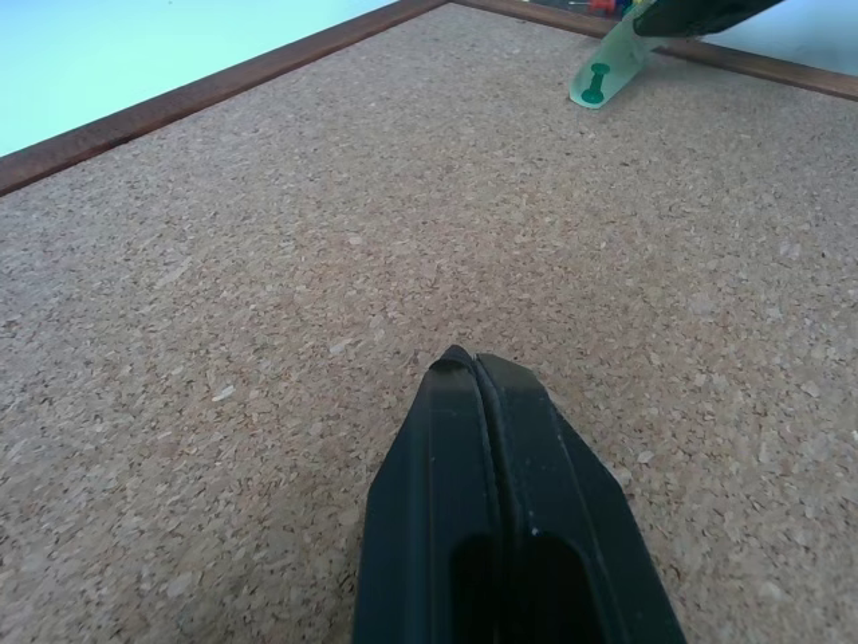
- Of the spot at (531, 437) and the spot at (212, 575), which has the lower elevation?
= spot at (212, 575)
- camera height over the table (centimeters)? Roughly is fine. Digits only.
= 9
